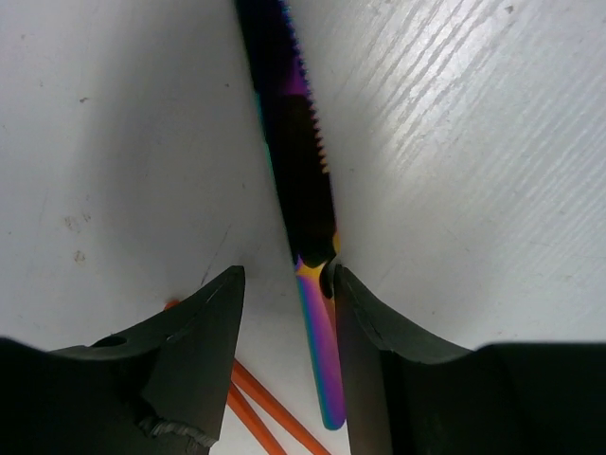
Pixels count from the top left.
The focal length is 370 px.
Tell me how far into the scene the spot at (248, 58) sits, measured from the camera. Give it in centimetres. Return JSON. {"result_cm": 11.4}
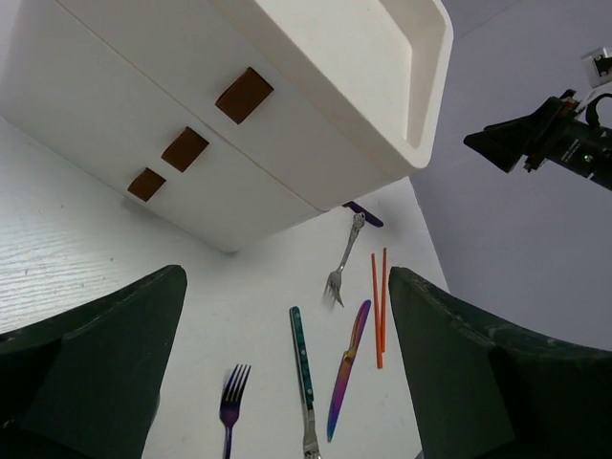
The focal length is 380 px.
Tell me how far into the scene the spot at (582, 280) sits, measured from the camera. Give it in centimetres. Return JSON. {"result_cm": 71.8}
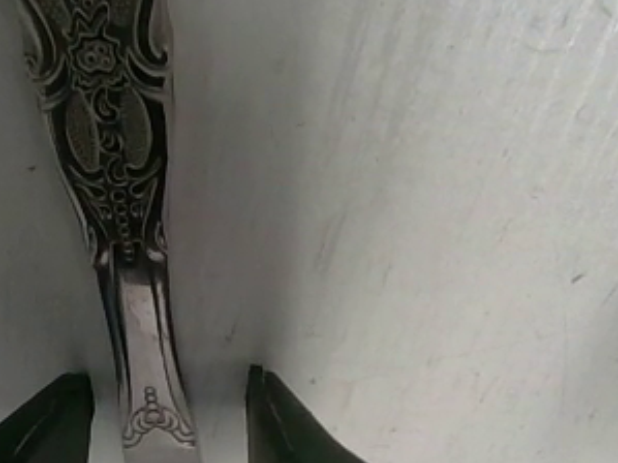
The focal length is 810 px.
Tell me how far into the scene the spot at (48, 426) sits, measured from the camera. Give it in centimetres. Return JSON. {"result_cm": 10.8}
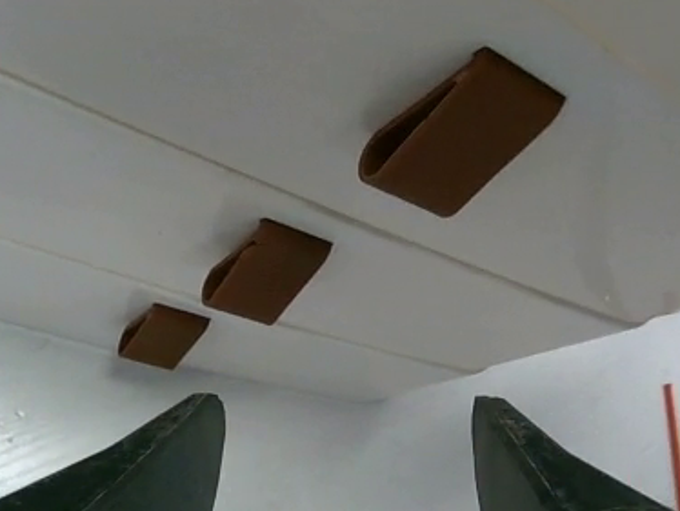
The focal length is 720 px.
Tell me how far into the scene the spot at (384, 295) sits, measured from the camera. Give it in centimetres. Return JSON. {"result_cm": 21.8}
